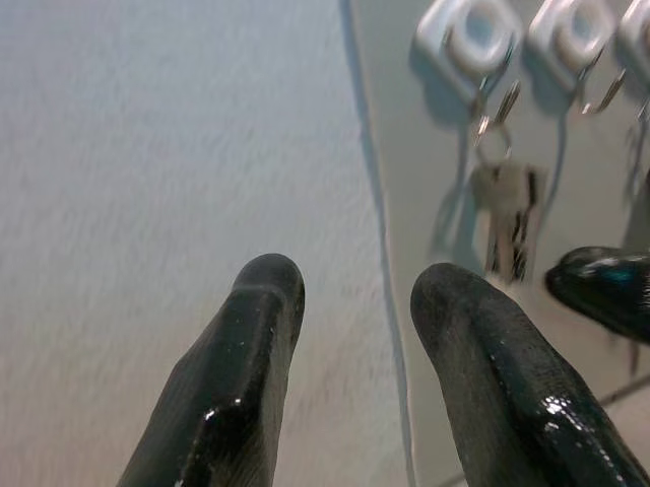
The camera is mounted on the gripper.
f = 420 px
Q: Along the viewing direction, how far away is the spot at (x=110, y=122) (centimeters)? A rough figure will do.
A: 13 centimeters.
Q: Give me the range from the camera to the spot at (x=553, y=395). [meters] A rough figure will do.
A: 0.06 meters.
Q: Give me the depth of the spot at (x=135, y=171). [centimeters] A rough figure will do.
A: 13 centimeters.
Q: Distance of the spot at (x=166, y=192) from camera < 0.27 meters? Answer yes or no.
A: Yes.
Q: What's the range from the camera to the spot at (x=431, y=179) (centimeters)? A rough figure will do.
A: 17 centimeters.
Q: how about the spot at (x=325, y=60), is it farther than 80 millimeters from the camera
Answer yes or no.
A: Yes.
